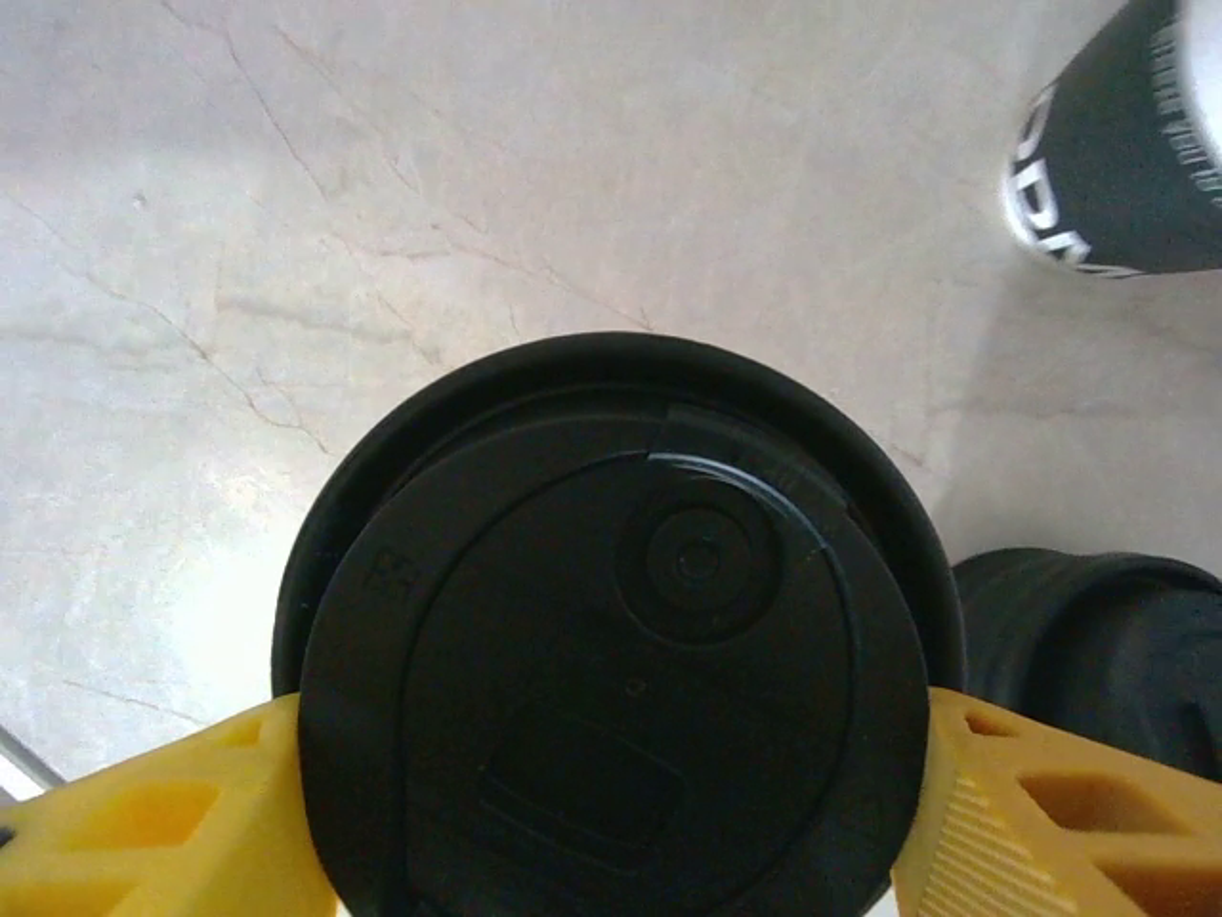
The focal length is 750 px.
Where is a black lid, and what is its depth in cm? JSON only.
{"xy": [613, 679], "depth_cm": 8.1}
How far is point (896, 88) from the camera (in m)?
0.232
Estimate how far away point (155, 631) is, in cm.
25.8
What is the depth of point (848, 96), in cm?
23.3
